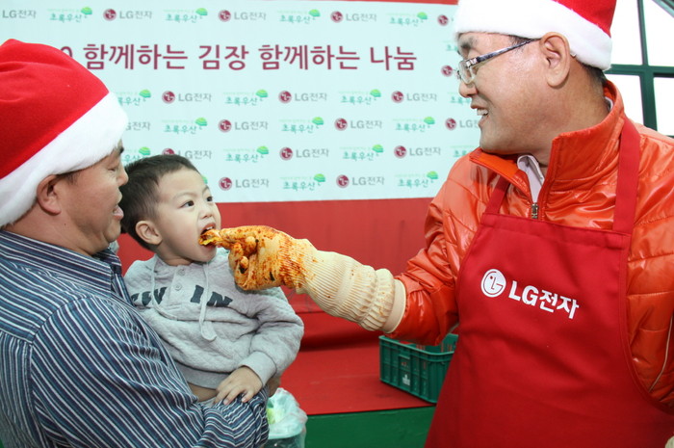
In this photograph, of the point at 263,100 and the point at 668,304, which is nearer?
the point at 668,304

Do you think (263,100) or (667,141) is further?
(263,100)

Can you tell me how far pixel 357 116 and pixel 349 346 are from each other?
1.46 m

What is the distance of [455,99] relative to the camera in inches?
142

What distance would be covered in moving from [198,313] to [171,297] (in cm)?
8

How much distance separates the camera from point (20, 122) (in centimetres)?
91

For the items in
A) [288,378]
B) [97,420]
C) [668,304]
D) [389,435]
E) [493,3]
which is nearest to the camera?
[97,420]

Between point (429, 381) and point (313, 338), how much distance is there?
39.4 inches

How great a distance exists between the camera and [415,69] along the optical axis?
3570 mm

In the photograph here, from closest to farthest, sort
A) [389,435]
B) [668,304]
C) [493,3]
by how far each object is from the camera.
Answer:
[668,304], [493,3], [389,435]

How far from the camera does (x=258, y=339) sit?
135cm

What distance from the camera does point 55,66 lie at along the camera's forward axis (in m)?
0.97

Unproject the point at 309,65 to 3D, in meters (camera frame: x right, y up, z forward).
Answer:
(-0.17, 0.99, 3.47)

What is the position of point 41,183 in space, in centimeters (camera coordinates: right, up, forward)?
(-50, 7, 96)

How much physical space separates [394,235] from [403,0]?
4.91 ft

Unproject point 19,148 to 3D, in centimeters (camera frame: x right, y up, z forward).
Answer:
(-53, 12, 93)

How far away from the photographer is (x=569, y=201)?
1.17 meters

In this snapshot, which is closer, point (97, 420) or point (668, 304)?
point (97, 420)

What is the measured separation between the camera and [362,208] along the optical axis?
3.53 meters

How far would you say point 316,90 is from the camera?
11.4 feet

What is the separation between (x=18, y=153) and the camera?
3.06 ft

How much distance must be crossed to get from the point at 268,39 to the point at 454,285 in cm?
256

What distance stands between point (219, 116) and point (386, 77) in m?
1.07
